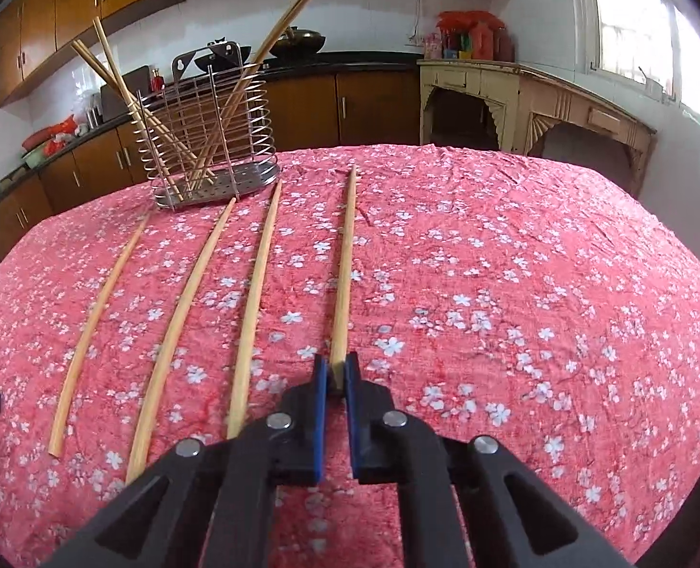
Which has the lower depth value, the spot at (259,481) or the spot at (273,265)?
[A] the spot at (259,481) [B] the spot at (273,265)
A
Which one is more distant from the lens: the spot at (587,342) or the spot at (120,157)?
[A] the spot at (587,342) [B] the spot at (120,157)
B
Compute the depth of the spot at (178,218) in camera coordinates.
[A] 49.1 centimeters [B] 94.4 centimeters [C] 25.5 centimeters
C
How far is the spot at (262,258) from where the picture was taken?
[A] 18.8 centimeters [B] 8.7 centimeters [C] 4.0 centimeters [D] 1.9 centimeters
A
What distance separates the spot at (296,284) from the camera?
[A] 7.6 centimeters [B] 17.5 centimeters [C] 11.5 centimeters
B
